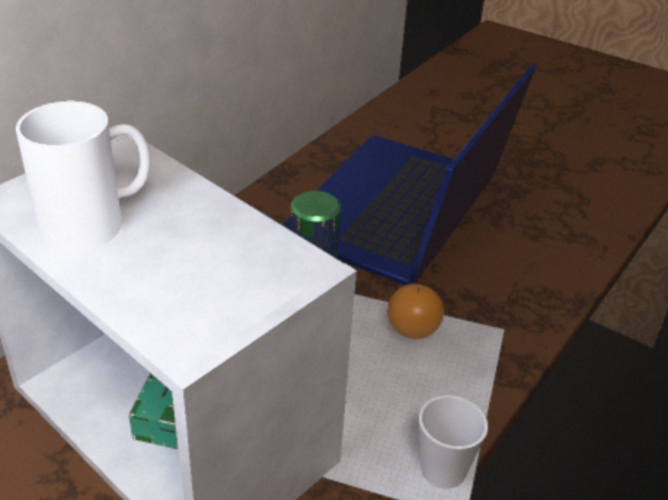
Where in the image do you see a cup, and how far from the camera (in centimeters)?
(453, 430), 93.6 centimeters

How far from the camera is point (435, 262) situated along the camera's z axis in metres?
1.22

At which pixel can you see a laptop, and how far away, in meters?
(406, 192), 1.332 meters

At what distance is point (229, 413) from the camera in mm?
714

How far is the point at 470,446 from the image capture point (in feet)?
2.83

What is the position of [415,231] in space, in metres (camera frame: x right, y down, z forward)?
(0.119, -0.027, 1.253)

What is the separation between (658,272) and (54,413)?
4.828 ft

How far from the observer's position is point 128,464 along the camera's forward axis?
0.90m

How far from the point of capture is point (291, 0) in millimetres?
1617

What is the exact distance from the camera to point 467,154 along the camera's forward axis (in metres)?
1.07

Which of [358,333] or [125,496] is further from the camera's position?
[358,333]

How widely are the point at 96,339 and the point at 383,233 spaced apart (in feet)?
1.46

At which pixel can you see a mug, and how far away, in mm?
(76,173), 717 mm

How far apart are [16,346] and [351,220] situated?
20.88 inches

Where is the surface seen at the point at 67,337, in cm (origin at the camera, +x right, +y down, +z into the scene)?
(-32.4, 10.7, 100.3)

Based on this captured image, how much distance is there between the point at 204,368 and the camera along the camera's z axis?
66.3cm

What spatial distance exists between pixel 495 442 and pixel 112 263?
1.613 feet

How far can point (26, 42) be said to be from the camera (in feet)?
3.72

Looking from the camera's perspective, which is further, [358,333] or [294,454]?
[358,333]
